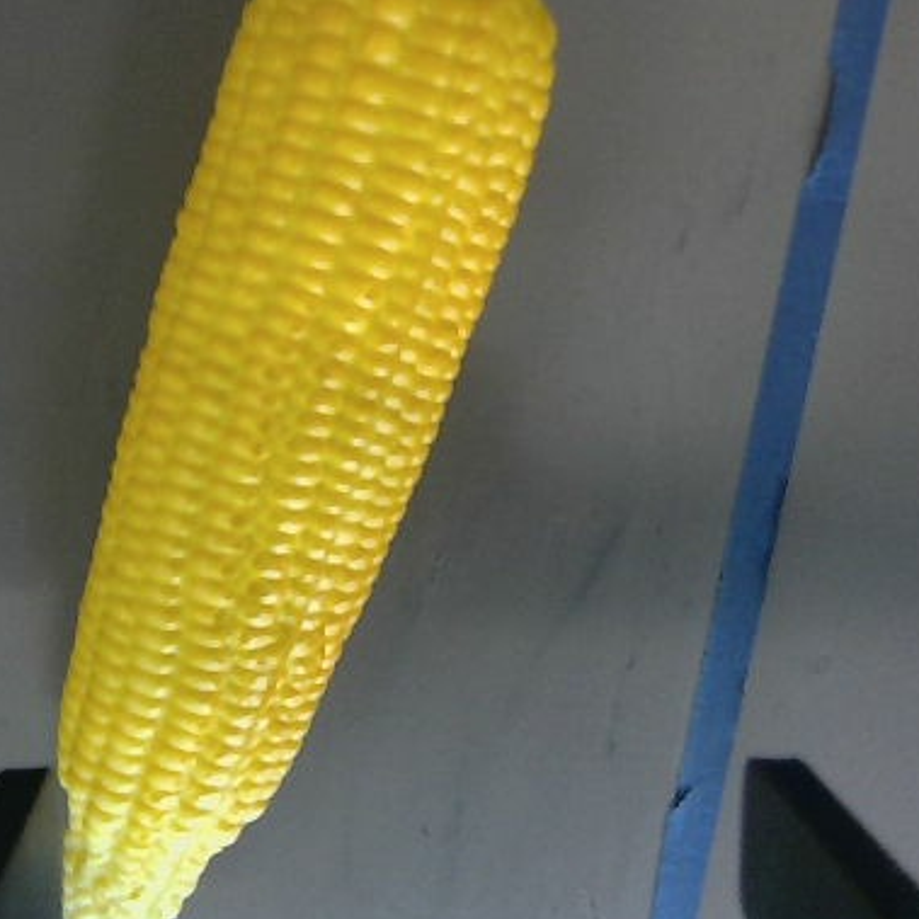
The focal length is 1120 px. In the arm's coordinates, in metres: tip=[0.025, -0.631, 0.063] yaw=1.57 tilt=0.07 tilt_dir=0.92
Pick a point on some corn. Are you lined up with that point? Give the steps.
Corn: at (347, 214)
Spot straight below the gripper: (349, 640)
Gap right in the picture ~ -0.004 m
Gap up in the picture ~ 0.082 m
Picture right, in the arm's axes = (cos(yaw), sin(yaw)) = (cos(1.57), sin(1.57)) = (0.001, 1.000)
Picture up, in the arm's axes = (-sin(yaw), cos(yaw)) = (-1.000, 0.001)
Move = gap right * picture right + gap up * picture up = -0.004 * (0.001, 1.000) + 0.082 * (-1.000, 0.001) = (-0.082, -0.004) m
Target = tip + move = (0.025, -0.631) + (-0.082, -0.004) = (-0.057, -0.635) m
Distance to move = sqrt((-0.082)**2 + (-0.004)**2) = 0.082 m
Lined up (within 0.02 m)? 0.082 >= 0.02, so no
